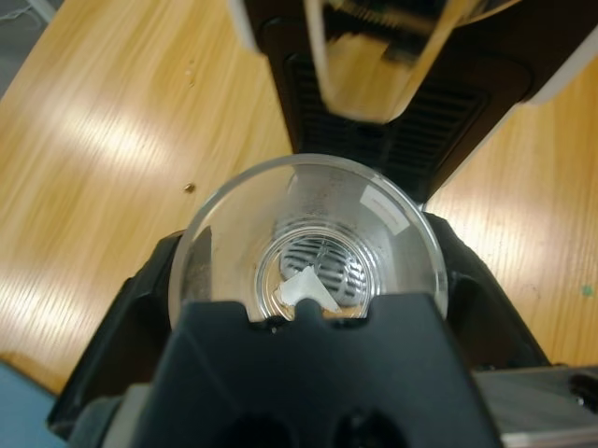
- Between pixel (179,184) and pixel (516,74), what's the distance (centimeters)? Format: JSON
- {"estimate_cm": 21.3}
- depth of pixel (93,362)
Report lengths in centimeters. Format: JSON
- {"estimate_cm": 6.3}
- How far off is pixel (19,39) from whoever took this picture (centimeters)? Format: JSON
- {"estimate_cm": 140.2}
